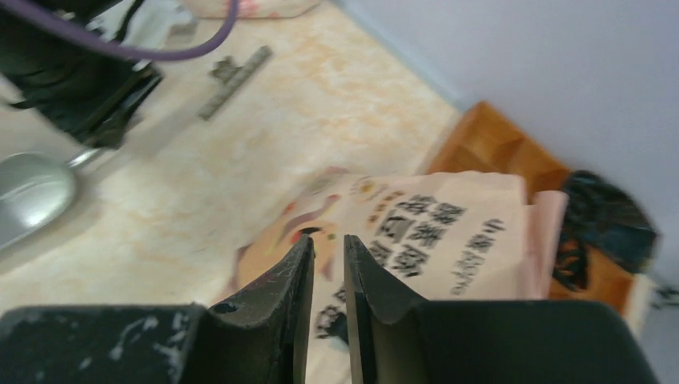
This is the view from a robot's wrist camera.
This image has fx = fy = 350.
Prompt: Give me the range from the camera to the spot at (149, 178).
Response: 42.0 cm.

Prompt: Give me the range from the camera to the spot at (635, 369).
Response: 3.0 cm.

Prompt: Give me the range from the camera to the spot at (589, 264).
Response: 46.0 cm.

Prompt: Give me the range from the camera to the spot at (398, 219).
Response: 28.8 cm.

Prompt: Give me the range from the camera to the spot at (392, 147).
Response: 51.9 cm.

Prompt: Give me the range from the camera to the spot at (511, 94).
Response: 51.6 cm.

